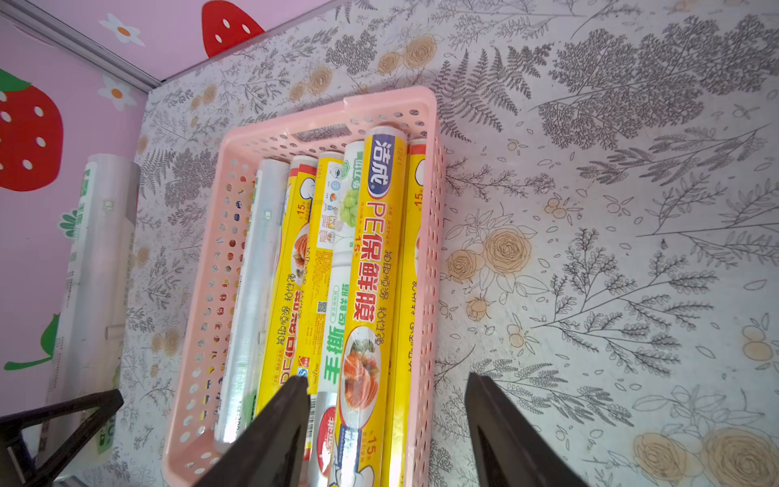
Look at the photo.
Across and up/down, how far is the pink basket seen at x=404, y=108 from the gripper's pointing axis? right 1.5 centimeters, up 7.7 centimeters
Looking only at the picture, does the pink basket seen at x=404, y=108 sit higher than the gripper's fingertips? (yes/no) yes
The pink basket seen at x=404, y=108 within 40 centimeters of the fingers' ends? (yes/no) yes
